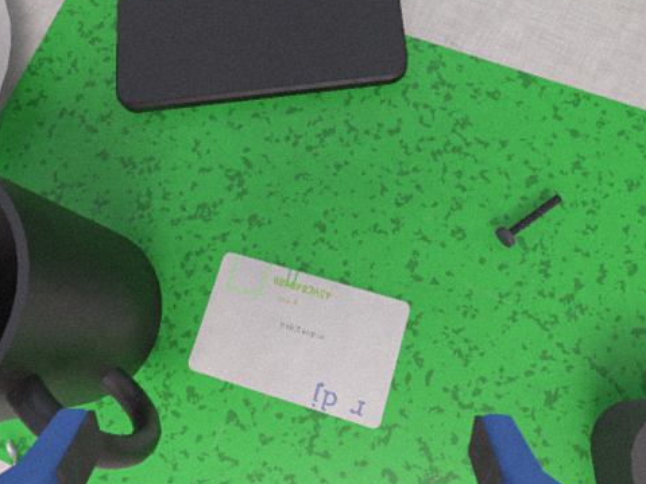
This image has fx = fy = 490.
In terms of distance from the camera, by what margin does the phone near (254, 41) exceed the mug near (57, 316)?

9.4 cm.

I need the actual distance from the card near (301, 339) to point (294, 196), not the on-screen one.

6.5 cm.

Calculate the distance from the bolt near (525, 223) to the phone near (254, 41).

15.1 cm.

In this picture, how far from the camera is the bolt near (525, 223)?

21.2 cm.

